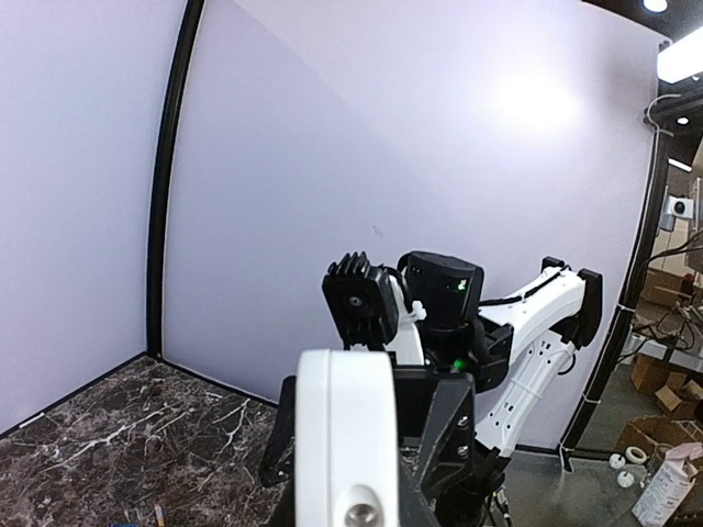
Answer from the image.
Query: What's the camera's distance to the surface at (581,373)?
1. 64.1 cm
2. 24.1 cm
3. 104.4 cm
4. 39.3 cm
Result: 1
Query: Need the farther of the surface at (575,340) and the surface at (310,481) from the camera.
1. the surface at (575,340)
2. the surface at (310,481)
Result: 1
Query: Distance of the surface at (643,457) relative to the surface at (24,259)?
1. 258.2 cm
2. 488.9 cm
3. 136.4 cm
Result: 3
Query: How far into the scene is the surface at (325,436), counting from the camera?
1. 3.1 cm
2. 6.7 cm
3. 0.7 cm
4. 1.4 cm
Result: 2
